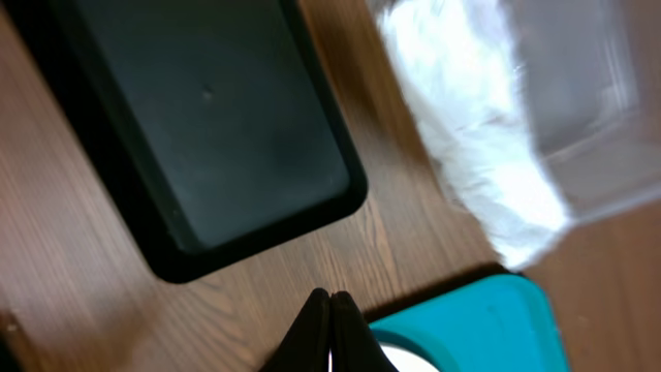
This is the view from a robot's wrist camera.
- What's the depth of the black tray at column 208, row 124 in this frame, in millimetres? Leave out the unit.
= 282
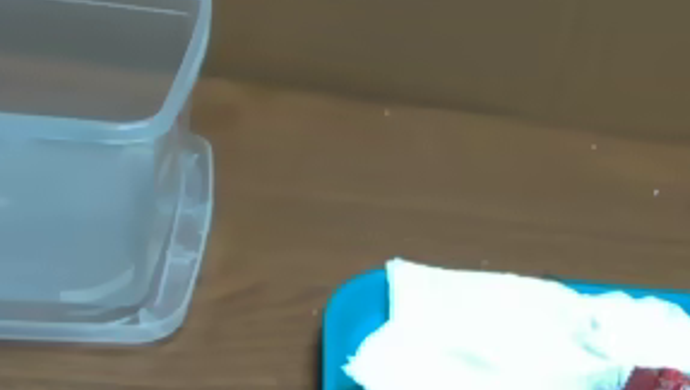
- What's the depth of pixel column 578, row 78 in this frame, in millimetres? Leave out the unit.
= 609
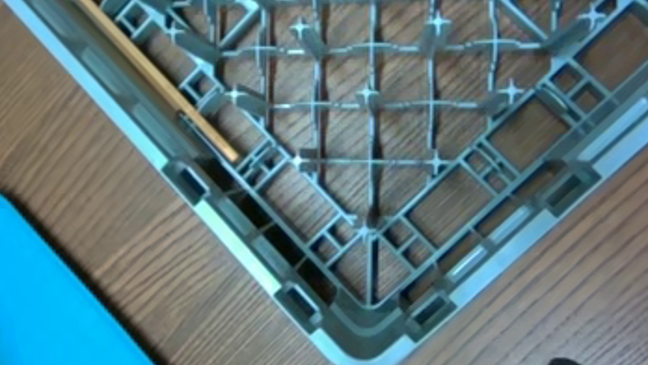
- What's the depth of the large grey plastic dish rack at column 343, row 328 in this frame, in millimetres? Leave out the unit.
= 351
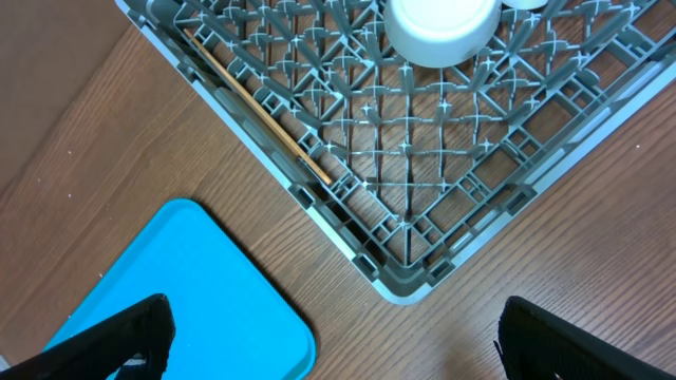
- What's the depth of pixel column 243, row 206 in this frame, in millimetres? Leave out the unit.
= 471
